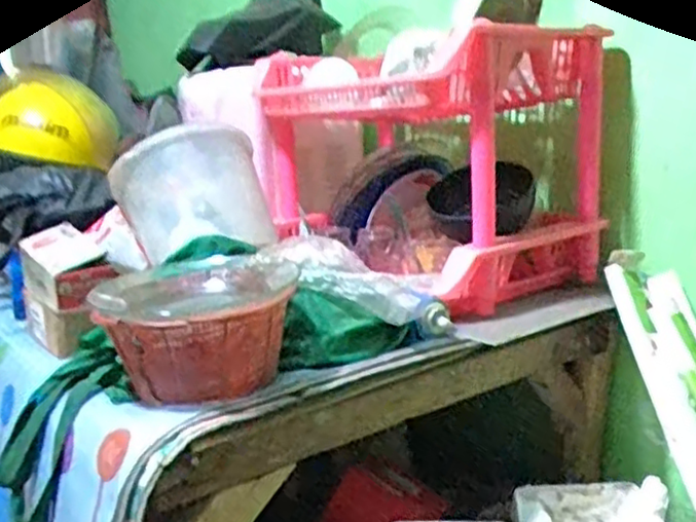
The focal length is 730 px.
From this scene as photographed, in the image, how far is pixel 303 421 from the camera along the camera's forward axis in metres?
0.718

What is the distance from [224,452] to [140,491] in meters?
0.079

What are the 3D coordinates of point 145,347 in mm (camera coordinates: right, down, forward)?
(-191, 82, 686)

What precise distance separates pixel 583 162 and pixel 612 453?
1.472 feet

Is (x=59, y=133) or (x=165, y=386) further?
(x=59, y=133)

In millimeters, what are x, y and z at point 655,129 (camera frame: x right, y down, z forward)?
(415, -177, 985)

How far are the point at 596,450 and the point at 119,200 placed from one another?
0.778m

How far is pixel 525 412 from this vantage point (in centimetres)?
107.9

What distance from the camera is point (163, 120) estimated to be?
1292mm

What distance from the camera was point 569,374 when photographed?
1001mm

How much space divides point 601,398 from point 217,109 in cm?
74.4

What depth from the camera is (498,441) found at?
1.089m

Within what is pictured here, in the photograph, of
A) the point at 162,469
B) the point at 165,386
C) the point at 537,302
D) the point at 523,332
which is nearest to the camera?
the point at 162,469

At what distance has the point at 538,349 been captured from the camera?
0.929m

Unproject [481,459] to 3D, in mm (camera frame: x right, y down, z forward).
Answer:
(200, 298, 1093)

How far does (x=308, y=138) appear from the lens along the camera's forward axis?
117.6 cm

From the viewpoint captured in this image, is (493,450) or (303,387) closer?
(303,387)

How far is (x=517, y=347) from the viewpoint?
2.954 feet

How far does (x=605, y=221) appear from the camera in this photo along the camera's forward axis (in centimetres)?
101.5

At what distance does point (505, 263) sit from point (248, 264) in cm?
33.6

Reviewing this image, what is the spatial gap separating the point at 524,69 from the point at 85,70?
3.979ft

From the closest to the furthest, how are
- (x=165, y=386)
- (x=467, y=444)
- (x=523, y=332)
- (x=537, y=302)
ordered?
(x=165, y=386) → (x=523, y=332) → (x=537, y=302) → (x=467, y=444)

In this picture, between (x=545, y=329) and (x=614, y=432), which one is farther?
(x=614, y=432)
